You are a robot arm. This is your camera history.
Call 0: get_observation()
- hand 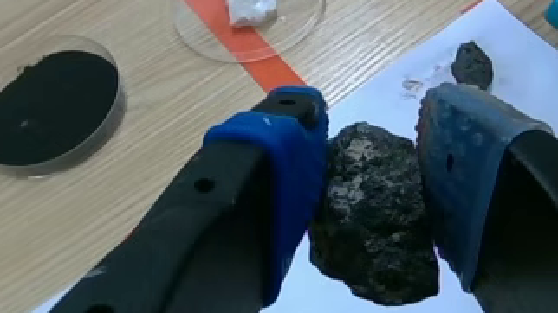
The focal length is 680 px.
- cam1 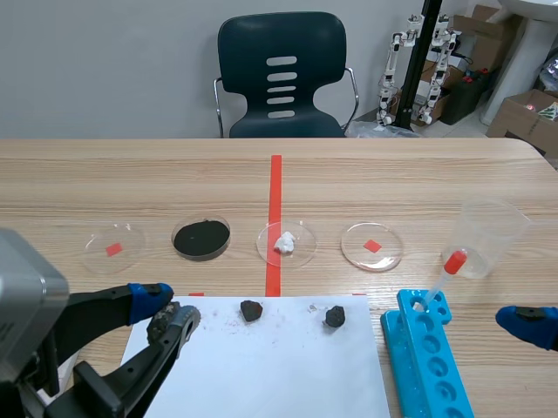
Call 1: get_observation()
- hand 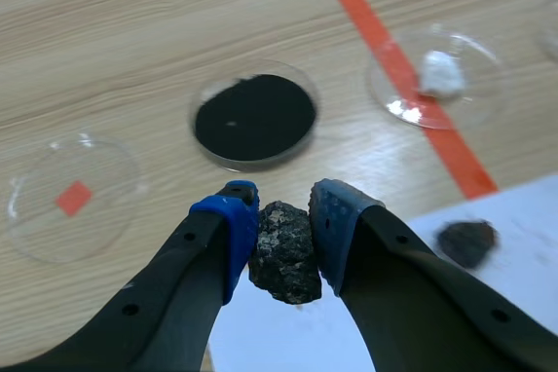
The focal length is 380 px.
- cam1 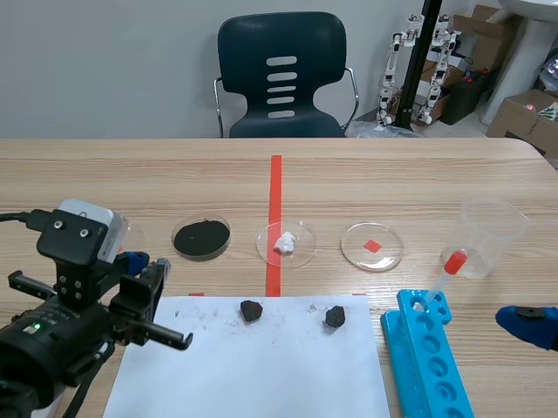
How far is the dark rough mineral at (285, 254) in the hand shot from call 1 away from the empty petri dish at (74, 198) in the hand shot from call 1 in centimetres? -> Approx. 17.3 cm.
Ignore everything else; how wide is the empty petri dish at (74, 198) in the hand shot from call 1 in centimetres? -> Approx. 9.1 cm.
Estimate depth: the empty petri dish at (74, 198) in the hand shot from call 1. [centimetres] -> Approx. 25.1 cm.
